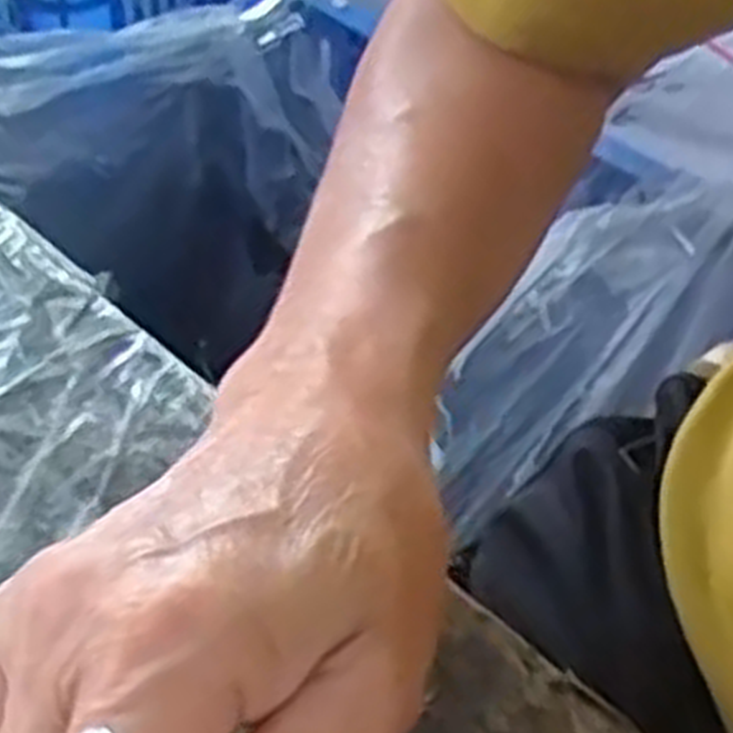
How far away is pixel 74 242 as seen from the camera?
0.83m

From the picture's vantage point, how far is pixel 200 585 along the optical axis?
0.20 metres

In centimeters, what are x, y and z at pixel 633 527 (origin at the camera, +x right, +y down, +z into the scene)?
(8.4, 5.1, 40.3)

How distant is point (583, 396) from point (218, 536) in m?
0.51

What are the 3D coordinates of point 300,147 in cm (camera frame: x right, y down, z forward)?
(-4.5, -14.8, 84.5)

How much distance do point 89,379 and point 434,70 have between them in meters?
0.13

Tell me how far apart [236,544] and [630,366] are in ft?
1.71

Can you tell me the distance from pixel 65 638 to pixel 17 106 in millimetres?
616

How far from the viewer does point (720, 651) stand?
1.134ft

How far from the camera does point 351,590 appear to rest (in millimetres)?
211

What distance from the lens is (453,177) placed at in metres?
0.31

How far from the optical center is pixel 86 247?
0.84m

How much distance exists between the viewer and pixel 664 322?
0.69 metres

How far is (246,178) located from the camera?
3.003ft

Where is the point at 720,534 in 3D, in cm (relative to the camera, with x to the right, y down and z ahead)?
(10.2, 4.8, 36.6)

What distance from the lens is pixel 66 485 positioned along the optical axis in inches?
12.84
